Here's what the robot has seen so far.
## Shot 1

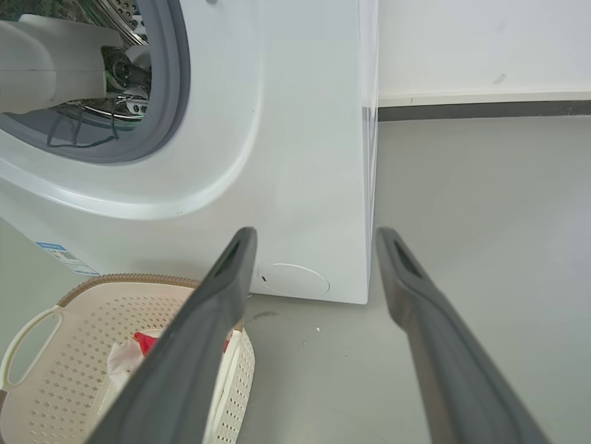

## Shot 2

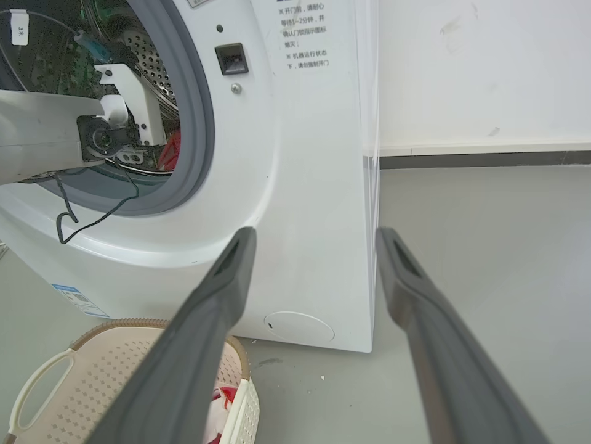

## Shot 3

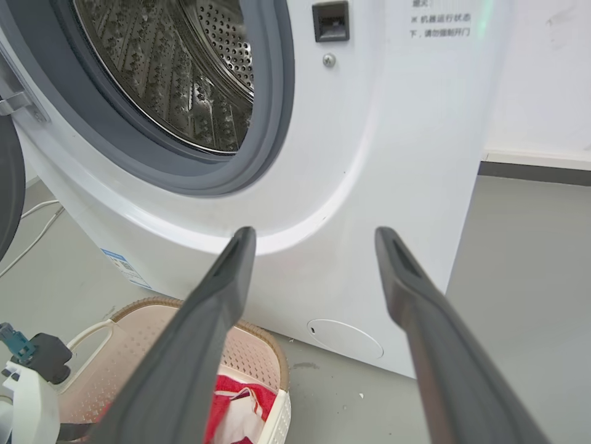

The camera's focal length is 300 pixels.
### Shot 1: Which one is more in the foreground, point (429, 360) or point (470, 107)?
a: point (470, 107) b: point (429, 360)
b

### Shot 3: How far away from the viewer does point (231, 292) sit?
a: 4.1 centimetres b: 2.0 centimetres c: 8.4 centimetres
c

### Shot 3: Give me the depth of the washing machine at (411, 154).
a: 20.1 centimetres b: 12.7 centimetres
a

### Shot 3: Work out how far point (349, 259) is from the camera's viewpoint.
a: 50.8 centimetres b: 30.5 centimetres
b

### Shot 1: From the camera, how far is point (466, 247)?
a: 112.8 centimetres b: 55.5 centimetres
b

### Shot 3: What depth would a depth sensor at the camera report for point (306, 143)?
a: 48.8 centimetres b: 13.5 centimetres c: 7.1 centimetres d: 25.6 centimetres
d

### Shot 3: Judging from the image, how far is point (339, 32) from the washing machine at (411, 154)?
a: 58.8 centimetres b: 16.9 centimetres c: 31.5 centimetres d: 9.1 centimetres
d

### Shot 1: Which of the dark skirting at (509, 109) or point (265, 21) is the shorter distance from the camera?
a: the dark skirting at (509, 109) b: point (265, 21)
b

